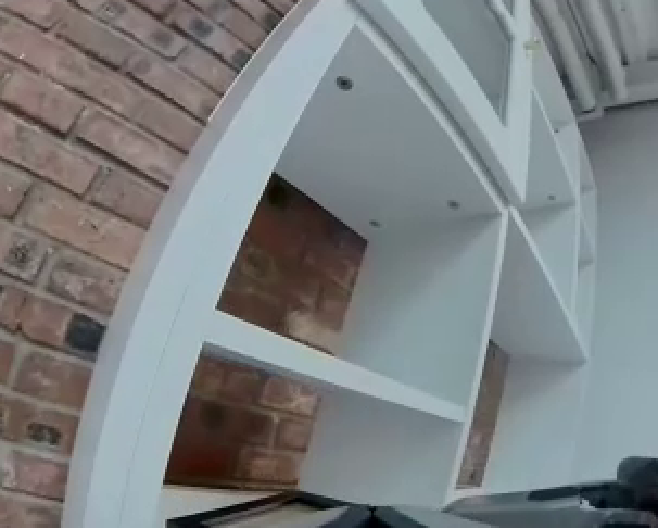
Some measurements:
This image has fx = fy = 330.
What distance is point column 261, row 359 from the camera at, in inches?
About 6 inches from the camera.
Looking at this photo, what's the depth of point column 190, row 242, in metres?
Looks like 0.14 metres.
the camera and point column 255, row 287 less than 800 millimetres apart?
Yes.
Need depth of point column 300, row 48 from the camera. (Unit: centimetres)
The depth is 19 centimetres.
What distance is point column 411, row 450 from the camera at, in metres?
0.29 metres.
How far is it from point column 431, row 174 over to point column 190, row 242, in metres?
It's about 0.28 metres.
